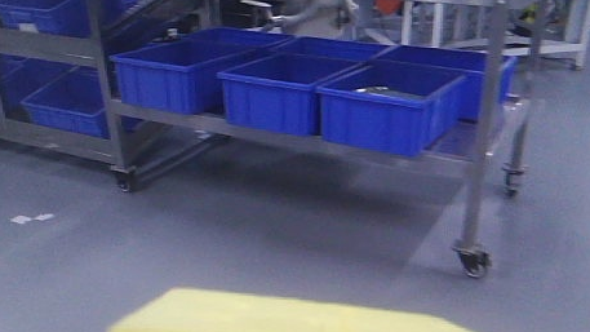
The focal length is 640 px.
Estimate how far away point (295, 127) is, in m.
2.033
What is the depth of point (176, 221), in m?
2.366
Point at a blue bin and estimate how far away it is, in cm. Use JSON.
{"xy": [400, 123], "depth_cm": 182.7}
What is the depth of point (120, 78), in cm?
233.5
